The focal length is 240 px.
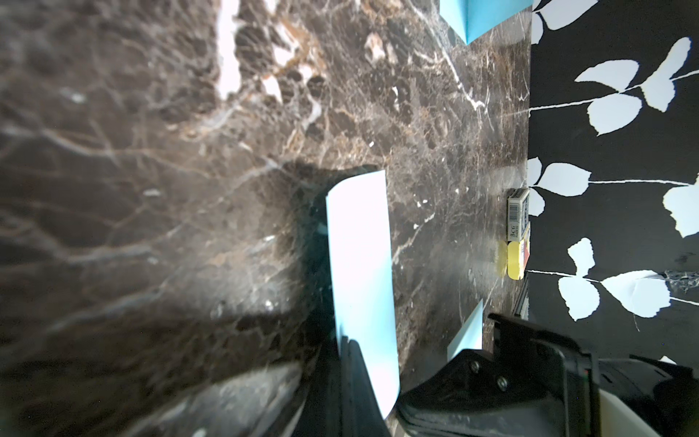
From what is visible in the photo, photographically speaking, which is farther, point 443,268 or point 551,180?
point 551,180

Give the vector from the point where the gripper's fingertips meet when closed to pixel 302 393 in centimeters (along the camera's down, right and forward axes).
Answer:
(1.1, -1.5, -0.6)

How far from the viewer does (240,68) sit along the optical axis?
6.8 cm

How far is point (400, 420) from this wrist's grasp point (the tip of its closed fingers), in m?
0.067

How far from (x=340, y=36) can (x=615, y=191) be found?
2.467 ft

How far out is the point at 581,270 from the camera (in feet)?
1.965

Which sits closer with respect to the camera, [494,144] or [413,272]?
[413,272]

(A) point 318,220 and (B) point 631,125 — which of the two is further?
(B) point 631,125

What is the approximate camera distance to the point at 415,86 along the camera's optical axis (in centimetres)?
14.5

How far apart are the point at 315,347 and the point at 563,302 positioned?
0.809 m

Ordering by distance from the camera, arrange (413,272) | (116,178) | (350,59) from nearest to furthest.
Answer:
1. (116,178)
2. (350,59)
3. (413,272)

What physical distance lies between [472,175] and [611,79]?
57.4 centimetres

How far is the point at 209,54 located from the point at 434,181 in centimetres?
14.8

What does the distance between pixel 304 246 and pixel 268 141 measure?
35 millimetres

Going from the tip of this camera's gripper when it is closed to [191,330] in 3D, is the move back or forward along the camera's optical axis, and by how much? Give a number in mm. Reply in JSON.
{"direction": "back", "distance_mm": 34}

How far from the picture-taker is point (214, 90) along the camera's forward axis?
63 mm

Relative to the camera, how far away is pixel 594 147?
55.3 centimetres

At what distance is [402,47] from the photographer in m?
0.132

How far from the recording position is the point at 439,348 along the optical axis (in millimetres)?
192

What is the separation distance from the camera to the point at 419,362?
16.5 centimetres

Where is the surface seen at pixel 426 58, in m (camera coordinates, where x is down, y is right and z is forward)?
(-0.090, 0.052, 0.154)

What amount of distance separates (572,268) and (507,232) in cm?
38.3

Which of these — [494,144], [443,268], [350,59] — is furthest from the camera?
[494,144]

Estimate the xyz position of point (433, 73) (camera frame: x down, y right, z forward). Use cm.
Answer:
(-8.7, 6.0, 16.3)

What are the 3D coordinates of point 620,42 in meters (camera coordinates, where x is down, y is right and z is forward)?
(-0.327, 0.576, 0.505)

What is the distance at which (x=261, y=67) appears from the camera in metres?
0.072

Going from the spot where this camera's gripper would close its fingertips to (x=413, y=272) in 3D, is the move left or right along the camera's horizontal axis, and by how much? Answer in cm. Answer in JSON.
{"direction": "right", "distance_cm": 4.4}
